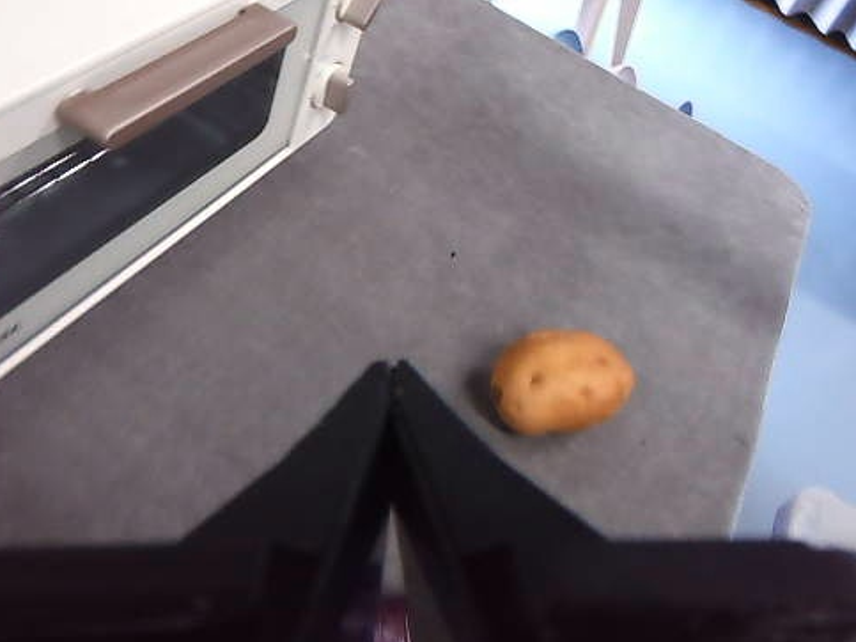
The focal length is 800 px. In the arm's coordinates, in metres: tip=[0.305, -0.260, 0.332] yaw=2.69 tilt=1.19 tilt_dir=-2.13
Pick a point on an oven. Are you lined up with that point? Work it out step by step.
Oven: at (77, 101)
Going straight down, the gripper lands: below the image
Offset right in the image ≈ -0.105 m
Offset up in the image ≈ 0.209 m
Image right, in the arm's axes = (cos(yaw), sin(yaw)) = (cos(2.69), sin(2.69)) = (-0.900, 0.436)
Image up, in the arm's axes = (-sin(yaw), cos(yaw)) = (-0.436, -0.900)
Move = offset right * image right + offset up * image up = -0.105 * (-0.900, 0.436) + 0.209 * (-0.436, -0.900) = (0.003, -0.234) m
New position = tip + move = (0.305, -0.260) + (0.003, -0.234) = (0.308, -0.494) m
Length of the move = sqrt(0.003^2 + (-0.234)^2) = 0.234 m
Lined up (within 0.02 m)? 0.234 >= 0.02, so no
